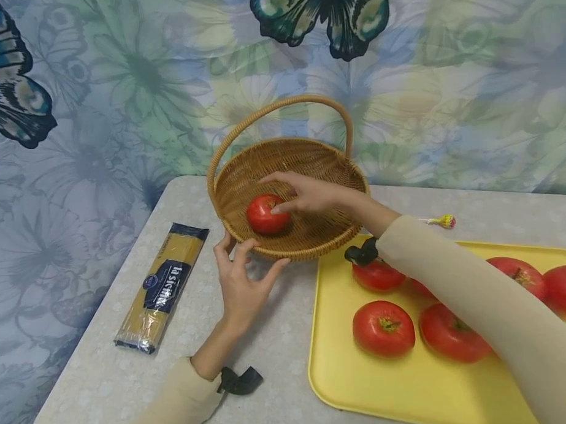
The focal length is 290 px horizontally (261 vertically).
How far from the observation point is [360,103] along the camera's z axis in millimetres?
494

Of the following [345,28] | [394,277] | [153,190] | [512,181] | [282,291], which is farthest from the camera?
[153,190]

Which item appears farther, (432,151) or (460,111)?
(432,151)

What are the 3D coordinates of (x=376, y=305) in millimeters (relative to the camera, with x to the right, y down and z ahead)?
(132, 149, 427)

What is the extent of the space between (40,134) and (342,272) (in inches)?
20.51

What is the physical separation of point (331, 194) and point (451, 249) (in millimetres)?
161

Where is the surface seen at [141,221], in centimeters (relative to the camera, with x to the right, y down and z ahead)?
(-30.4, 2.3, 61.4)

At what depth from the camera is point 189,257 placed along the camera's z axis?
551mm

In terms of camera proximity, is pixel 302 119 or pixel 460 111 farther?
pixel 302 119

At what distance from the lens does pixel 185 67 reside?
44.8cm

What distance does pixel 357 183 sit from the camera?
54.9 centimetres

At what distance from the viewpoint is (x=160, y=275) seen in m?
0.514

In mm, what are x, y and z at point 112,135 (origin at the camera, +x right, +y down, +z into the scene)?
(-330, -165, 552)

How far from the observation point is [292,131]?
57.7cm

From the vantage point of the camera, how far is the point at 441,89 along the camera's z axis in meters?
0.451

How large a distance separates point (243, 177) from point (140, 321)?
34.3 cm

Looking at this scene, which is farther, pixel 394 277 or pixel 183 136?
pixel 183 136

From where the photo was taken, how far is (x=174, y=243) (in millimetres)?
561

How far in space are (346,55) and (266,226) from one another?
1.050 ft

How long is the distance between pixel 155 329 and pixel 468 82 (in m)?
0.627

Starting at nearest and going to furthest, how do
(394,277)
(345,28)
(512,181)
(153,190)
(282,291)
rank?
1. (345,28)
2. (394,277)
3. (282,291)
4. (512,181)
5. (153,190)

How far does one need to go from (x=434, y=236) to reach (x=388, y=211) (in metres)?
0.068

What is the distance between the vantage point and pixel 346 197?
0.409 metres
